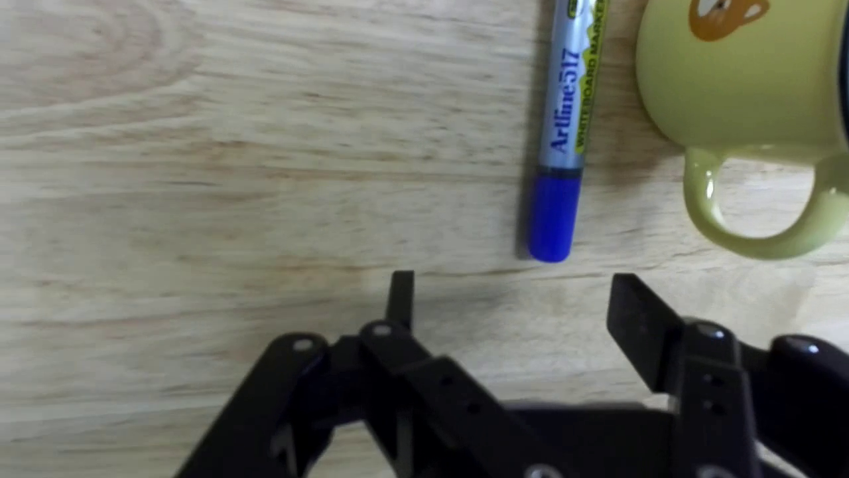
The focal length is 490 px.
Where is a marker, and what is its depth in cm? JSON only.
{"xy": [558, 145], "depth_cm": 18.8}
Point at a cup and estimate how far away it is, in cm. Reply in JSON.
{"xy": [741, 58], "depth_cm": 15.2}
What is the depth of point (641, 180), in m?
0.218
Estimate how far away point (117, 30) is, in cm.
14.6
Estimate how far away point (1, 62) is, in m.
0.141
